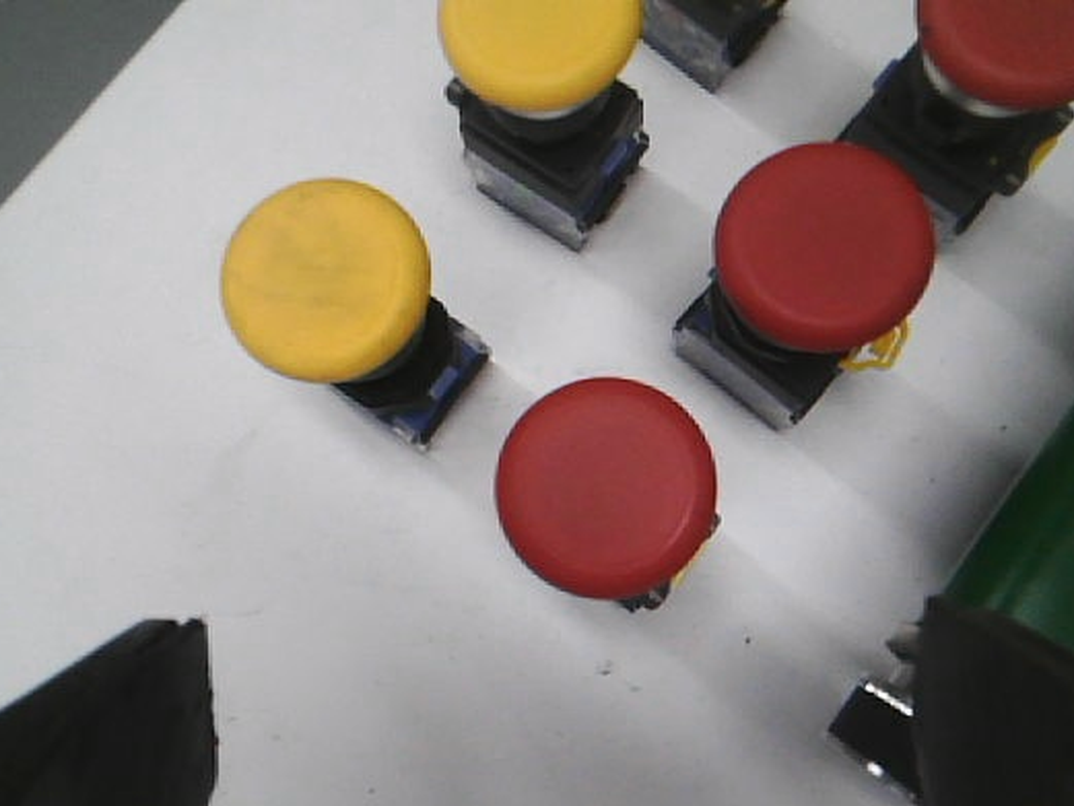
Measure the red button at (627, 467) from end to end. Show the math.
True size ≈ 3.7 cm
Endpoints: (529, 566), (683, 411)
Size in the image = √((683 − 529)² + (566 − 411)²) = 218 px
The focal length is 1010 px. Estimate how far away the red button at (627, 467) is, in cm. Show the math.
Depth = focal length × true size / size in the image = 1010 × 3.7 / 218 = 17.1 cm
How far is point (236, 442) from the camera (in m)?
0.252
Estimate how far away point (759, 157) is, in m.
0.257
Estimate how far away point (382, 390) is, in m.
0.212
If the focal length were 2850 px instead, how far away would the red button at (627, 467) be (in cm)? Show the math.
Depth = focal length × true size / size in the image = 2850 × 3.7 / 218 = 48.4 cm
